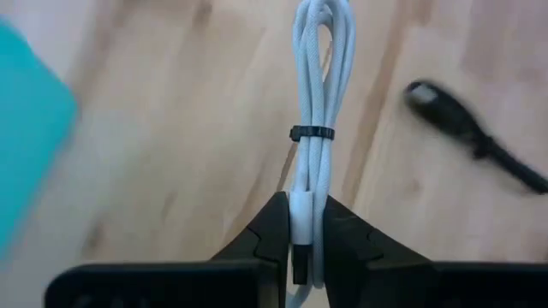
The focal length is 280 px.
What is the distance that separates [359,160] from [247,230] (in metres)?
0.12

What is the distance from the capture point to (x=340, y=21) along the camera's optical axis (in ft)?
0.34

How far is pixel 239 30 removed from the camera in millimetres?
179

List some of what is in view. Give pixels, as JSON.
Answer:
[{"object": "bundled white cable", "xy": [312, 136]}]

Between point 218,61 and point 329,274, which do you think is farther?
point 218,61

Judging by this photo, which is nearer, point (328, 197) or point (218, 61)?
point (328, 197)

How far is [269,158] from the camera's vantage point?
16.7 cm

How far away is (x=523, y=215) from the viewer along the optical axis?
18.9 centimetres

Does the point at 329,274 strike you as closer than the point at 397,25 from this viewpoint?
Yes

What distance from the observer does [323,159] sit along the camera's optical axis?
10.2 cm

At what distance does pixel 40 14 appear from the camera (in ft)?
0.52

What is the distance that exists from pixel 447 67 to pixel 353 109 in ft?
0.28

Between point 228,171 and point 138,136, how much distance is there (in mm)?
54

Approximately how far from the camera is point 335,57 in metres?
0.11

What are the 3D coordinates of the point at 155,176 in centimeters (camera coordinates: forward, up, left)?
(15.4, -1.1, 6.7)

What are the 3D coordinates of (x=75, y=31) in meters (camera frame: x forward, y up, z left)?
(0.161, 0.074, 0.118)

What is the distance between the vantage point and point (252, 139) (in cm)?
16.7

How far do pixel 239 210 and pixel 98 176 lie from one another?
78 mm
